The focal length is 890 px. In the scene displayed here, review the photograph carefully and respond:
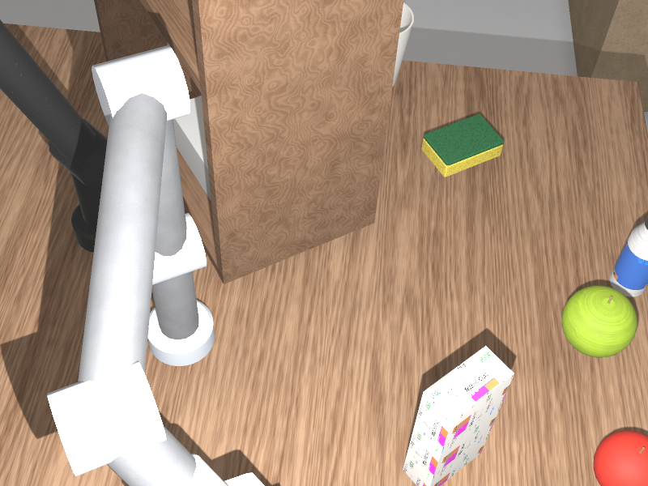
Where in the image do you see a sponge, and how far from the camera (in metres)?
[462, 145], 1.204 metres

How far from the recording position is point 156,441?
0.60 metres

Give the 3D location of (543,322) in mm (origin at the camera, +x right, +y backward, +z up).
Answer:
(265, -1067, -96)

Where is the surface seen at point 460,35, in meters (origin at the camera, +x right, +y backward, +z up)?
(0.363, -2.354, 0.552)

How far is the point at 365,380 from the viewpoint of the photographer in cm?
100.9

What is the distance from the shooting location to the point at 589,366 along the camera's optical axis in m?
1.03

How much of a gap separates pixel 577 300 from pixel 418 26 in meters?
1.51

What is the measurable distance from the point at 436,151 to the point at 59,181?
0.51 meters

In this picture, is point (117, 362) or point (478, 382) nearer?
point (117, 362)

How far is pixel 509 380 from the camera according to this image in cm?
82.6

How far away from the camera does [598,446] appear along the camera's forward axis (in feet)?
3.05

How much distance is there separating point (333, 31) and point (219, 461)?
1.512ft

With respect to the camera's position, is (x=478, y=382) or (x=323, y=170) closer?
(x=478, y=382)

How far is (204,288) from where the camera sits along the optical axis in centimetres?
107.8

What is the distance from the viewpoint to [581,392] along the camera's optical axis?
1010 millimetres

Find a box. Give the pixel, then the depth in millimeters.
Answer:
[456,418], 793 millimeters

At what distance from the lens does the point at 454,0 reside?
2.44 m

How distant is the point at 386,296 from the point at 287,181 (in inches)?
7.79
